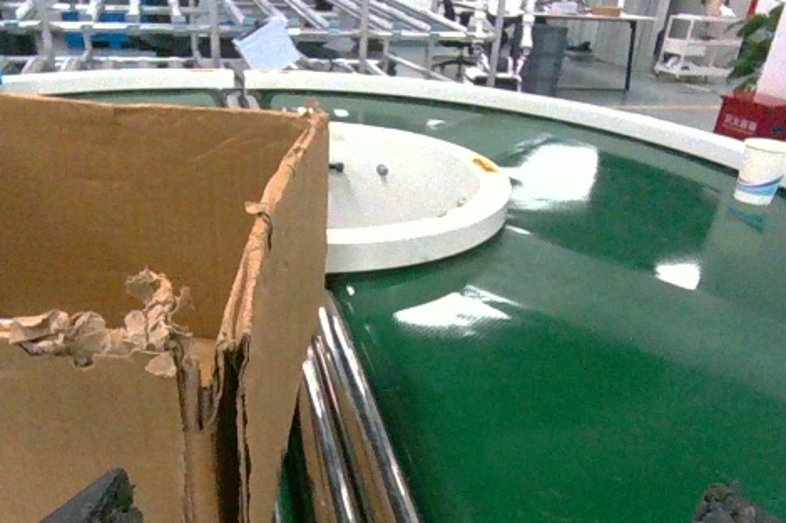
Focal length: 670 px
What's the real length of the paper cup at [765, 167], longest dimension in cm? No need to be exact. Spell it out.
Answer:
ten centimetres
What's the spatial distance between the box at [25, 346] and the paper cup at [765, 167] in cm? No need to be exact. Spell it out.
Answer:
one hundred ten centimetres
